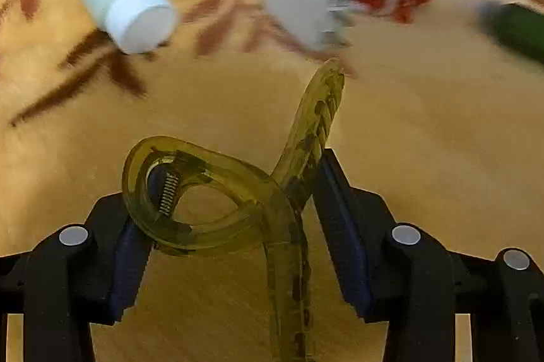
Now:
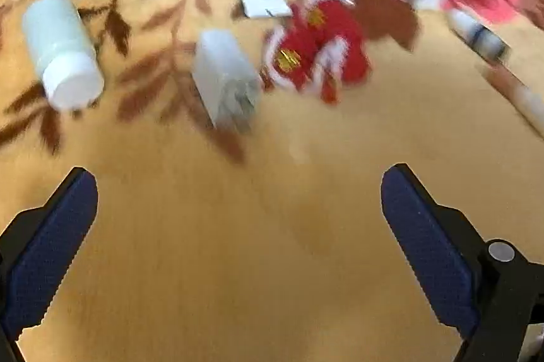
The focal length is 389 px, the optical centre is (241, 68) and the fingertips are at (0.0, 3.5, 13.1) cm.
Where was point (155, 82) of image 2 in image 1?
[226, 17]
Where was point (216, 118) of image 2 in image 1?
[310, 39]
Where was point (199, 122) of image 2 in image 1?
[288, 46]
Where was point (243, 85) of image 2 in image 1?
[337, 0]
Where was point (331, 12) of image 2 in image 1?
out of view
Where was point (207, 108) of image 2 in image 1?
[293, 33]
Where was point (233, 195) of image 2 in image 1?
[355, 107]
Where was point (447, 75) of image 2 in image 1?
out of view
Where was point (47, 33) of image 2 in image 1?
out of view
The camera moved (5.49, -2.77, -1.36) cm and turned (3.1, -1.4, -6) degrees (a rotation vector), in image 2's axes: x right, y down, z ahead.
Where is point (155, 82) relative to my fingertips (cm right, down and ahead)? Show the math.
Match in image 1: (226, 17)
Lens distortion: small
With the camera's turn undone = (226, 17) rotated by (-3.1, 1.4, 6) degrees = (240, 37)
Parallax in x = 240 - 155 = 85 px
Pixels from centre = 240 - 241 = -1 px
Depth = (focal length * move right - pixels from centre * move ahead) / parallax = (389 * 5.49 - (-1) * (-1.36)) / 85 = (2135.61 - 1.36) / 85 = 2134.25 / 85 = 25.1 cm
Right of the camera = (x - centre x) * depth / focal length = (155 - 241) * 25.1 / 389 = -5.5 cm
Down from the camera = (y - centre y) * depth / focal length = (82 - 68) * 25.1 / 389 = 0.9 cm
Offset = (right, down, depth) - fingertips = (-5.5, 0.9, 25.1) - (0.0, 3.5, 13.1) = (-5.5, -2.6, 12.0) cm
Would closing now pinch that exact spot? no
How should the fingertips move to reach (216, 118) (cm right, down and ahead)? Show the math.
Match in image 1: (310, 39)
Lens distortion: small
With the camera's turn undone = (310, 39) rotated by (-3.1, 1.4, 6) degrees = (321, 68)
Parallax in x = 321 - 216 = 105 px
Pixels from centre = 321 - 241 = 80 px
Depth = (focal length * move right - pixels from centre * move ahead) / parallax = (389 * 5.49 - 80 * (-1.36)) / 105 = (2135.61 - (-108.8)) / 105 = 2244.41 / 105 = 21.4 cm
Right of the camera = (x - centre x) * depth / focal length = (216 - 241) * 21.4 / 389 = -1.4 cm
Down from the camera = (y - centre y) * depth / focal length = (118 - 68) * 21.4 / 389 = 2.8 cm
Offset = (right, down, depth) - fingertips = (-1.4, 2.8, 21.4) - (0.0, 3.5, 13.1) = (-1.4, -0.7, 8.3) cm
Would closing now pinch that exact spot? no
